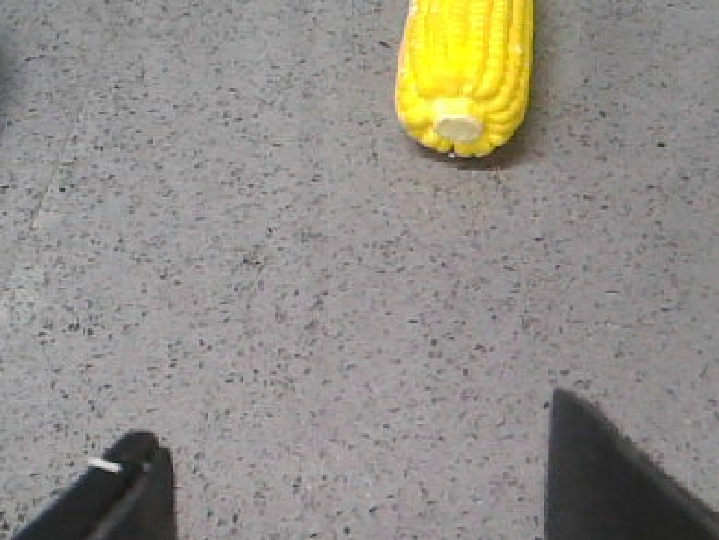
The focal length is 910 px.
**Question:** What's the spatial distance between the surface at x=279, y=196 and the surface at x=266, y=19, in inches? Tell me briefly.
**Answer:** From the surface at x=279, y=196 to the surface at x=266, y=19 it is 4.3 inches.

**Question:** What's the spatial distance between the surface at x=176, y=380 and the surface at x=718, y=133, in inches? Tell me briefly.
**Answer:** From the surface at x=176, y=380 to the surface at x=718, y=133 it is 9.1 inches.

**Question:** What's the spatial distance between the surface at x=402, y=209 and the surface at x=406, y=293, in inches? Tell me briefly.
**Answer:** From the surface at x=402, y=209 to the surface at x=406, y=293 it is 1.6 inches.

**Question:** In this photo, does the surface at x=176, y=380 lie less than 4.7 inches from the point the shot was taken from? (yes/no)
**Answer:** no

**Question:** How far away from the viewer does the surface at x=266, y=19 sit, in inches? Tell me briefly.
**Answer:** The surface at x=266, y=19 lies at roughly 16.1 inches from the camera.

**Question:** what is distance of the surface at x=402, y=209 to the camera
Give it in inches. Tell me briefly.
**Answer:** In this image, the depth of the surface at x=402, y=209 is roughly 13.3 inches.

